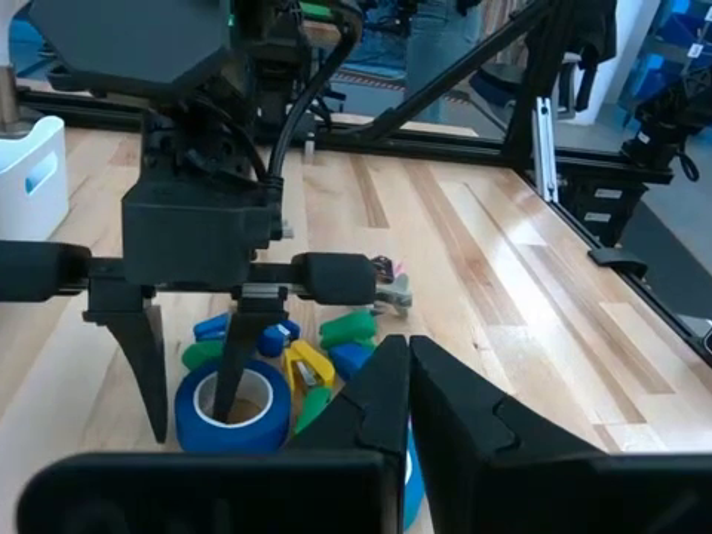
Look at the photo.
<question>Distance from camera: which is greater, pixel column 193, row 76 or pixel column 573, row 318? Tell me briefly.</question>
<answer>Farther: pixel column 573, row 318</answer>
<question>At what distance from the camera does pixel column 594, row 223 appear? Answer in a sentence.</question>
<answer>Its depth is about 76.4 cm.</answer>
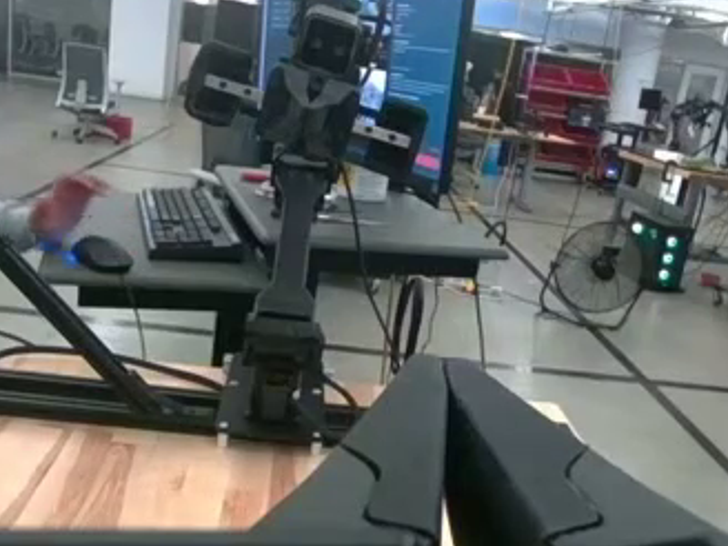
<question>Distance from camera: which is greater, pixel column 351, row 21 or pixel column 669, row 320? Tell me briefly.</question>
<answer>Farther: pixel column 669, row 320</answer>
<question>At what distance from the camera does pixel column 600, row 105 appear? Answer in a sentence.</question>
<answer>Its depth is about 523.1 cm.</answer>
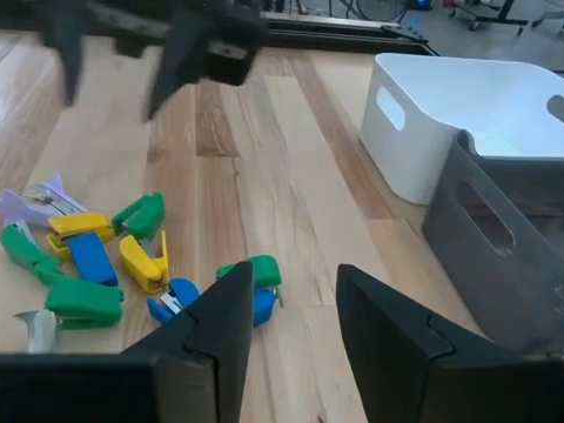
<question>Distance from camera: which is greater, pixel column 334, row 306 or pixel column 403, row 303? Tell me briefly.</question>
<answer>Farther: pixel column 334, row 306</answer>
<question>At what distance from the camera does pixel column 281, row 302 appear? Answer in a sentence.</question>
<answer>Its depth is about 24.2 cm.</answer>
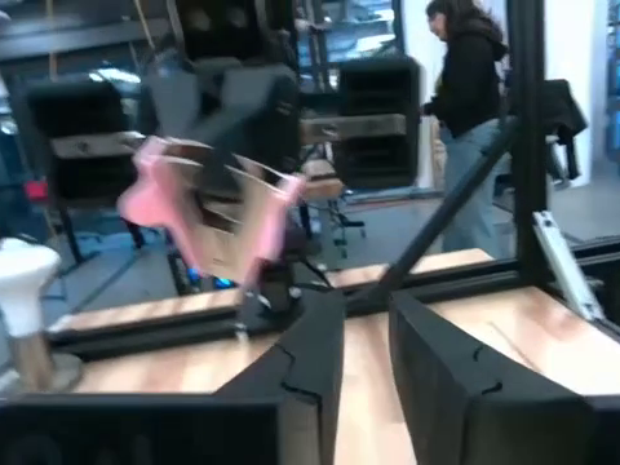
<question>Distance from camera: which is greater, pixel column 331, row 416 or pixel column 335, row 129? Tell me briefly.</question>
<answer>Farther: pixel column 335, row 129</answer>
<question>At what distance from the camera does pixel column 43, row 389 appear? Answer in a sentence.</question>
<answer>Its depth is about 50.1 cm.</answer>
